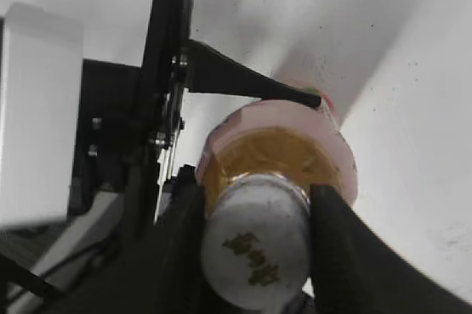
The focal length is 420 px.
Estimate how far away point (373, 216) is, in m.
0.324
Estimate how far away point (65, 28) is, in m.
0.128
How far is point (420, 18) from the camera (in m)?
0.290
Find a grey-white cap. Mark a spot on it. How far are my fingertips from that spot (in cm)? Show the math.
Where the fingertips would meet: at (259, 216), depth: about 12.1 cm
Grey-white cap: at (256, 242), depth: about 10.2 cm
Forward = object depth - fingertip depth = 10.2 - 12.1 = -1.9 cm
Right of the fingertips: about -0.1 cm
Down from the fingertips: about 0.2 cm
Straight-line distance = sqrt(forward^2 + right^2 + down^2) = sqrt((-1.9)^2 + (-0.1)^2 + 0.2^2) = 1.9 cm
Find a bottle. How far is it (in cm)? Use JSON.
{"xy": [275, 148], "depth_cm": 14.3}
